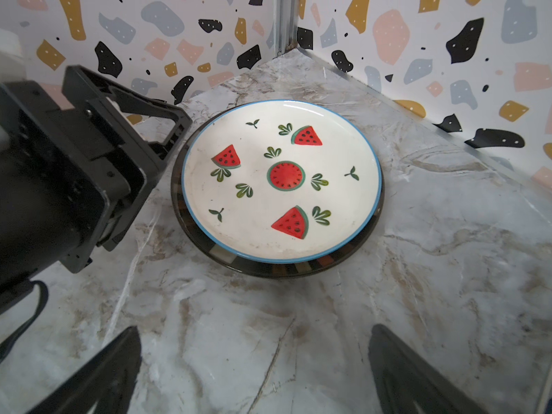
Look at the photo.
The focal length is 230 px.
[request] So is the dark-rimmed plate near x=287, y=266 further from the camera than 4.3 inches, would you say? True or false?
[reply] true
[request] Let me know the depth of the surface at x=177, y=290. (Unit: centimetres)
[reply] 20.7 centimetres
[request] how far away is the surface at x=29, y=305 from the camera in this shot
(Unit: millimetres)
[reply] 194 millimetres
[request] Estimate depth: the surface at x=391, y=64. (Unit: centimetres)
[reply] 36.6 centimetres
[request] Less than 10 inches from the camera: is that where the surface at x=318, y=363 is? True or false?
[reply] true
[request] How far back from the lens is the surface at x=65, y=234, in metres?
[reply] 0.107 metres
